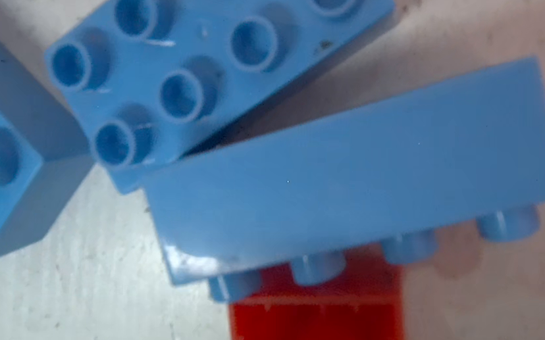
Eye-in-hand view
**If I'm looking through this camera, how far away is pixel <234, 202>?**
7.3cm

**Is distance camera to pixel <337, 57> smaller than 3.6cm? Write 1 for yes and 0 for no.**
0

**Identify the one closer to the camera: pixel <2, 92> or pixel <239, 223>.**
pixel <239, 223>

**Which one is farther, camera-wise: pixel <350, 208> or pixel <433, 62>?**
pixel <433, 62>

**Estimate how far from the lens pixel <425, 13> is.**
8.7cm

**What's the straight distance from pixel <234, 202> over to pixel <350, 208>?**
1.9cm

